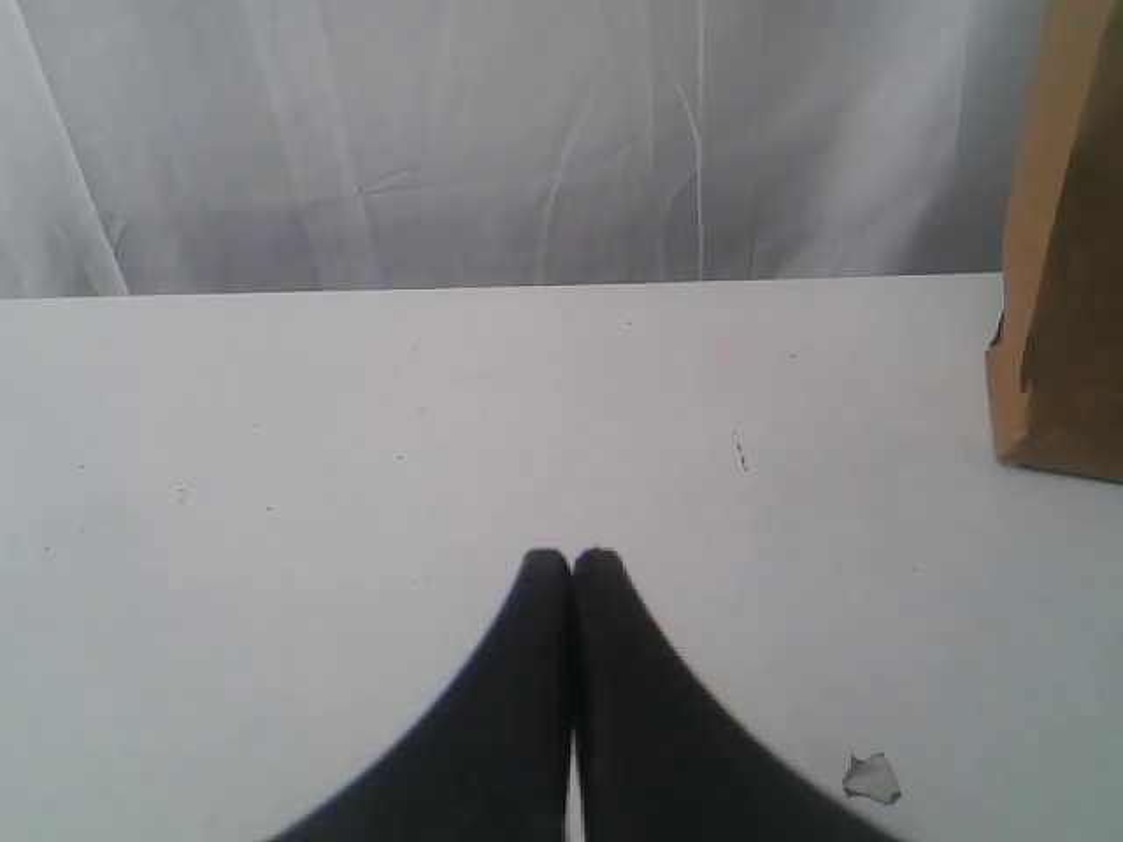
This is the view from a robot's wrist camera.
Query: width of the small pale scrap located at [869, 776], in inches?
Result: I'd say 0.8 inches.
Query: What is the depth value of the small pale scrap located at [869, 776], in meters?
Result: It's about 0.333 meters away.
